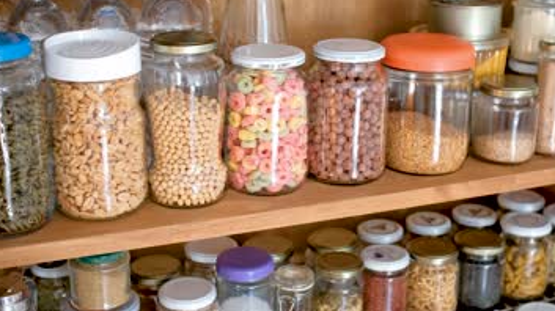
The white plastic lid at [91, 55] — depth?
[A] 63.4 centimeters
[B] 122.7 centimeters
B
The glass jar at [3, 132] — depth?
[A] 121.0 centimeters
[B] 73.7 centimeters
A
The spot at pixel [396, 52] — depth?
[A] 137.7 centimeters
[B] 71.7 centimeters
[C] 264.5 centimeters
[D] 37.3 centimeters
A
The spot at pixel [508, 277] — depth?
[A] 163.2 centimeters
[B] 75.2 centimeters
A
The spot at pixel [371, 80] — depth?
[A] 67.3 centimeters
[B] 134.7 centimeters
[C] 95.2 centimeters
B
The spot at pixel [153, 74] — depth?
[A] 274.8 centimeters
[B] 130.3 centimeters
B
